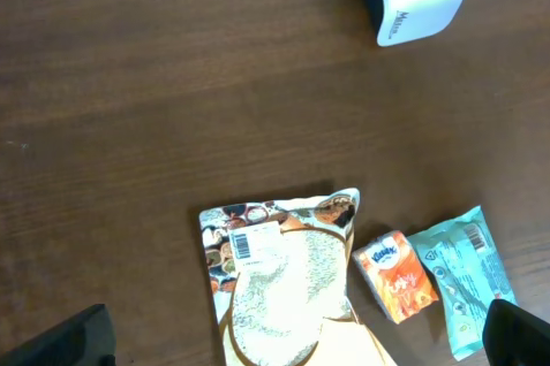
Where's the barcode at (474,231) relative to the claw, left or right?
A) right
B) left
A) right
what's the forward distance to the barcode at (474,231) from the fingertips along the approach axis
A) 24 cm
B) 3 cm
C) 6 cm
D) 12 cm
A) 24 cm
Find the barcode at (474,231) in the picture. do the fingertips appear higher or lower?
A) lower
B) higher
A) lower
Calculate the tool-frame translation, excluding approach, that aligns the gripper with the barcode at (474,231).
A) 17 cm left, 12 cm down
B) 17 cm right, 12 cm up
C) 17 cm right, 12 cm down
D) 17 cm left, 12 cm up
C) 17 cm right, 12 cm down
